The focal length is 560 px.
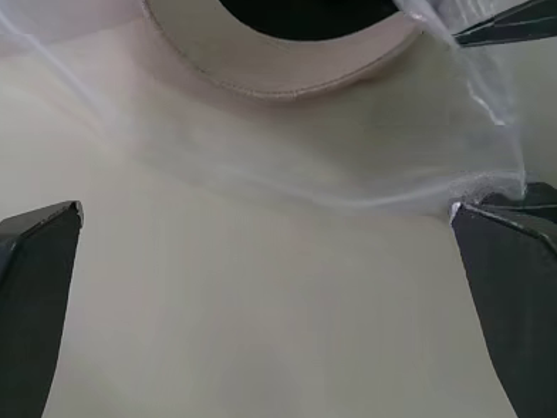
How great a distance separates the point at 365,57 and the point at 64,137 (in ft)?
0.48

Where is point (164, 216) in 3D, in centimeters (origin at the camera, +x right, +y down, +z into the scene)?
(-4.6, 0.3, 22.1)

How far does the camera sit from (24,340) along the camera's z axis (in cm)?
7.1

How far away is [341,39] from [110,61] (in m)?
0.12

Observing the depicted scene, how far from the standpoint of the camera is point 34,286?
0.245ft

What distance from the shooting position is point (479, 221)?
0.326 ft

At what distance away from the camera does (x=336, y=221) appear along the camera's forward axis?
0.24 meters

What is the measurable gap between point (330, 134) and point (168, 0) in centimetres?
10.1

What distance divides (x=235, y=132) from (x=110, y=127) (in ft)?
0.19

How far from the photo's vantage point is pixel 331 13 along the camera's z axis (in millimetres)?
295

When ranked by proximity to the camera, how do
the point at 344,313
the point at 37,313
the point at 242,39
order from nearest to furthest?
the point at 37,313
the point at 344,313
the point at 242,39

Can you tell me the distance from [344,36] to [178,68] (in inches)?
3.40

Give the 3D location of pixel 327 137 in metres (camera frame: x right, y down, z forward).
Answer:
(0.023, -0.035, 0.279)

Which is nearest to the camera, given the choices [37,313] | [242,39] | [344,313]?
[37,313]

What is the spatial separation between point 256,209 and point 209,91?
76 millimetres

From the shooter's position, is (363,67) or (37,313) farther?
(363,67)

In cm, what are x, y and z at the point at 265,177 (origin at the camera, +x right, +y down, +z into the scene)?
(-0.7, -1.4, 25.0)

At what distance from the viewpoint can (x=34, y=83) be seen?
249 mm

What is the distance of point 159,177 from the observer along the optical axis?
234mm

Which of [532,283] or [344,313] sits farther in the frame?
[344,313]

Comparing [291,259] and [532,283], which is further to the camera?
[291,259]

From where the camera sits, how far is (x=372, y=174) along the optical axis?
0.27m

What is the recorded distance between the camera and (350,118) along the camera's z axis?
293mm
